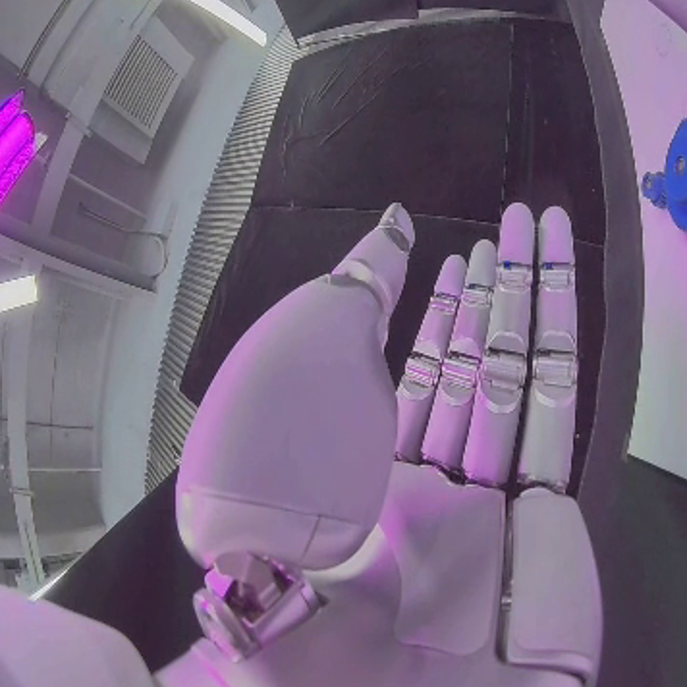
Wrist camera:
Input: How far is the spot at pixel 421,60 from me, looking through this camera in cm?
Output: 67.3 cm.
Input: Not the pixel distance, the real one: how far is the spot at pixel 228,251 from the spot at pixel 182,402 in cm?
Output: 60.5 cm.
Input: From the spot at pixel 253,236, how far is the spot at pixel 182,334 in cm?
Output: 59.2 cm.
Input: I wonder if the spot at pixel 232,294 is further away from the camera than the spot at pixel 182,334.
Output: No.
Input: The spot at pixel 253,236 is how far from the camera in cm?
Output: 98.8 cm.
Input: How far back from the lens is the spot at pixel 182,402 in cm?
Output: 110.9 cm.
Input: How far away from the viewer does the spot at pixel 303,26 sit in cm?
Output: 91.8 cm.
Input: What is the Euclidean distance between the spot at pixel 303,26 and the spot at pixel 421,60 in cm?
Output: 73.5 cm.
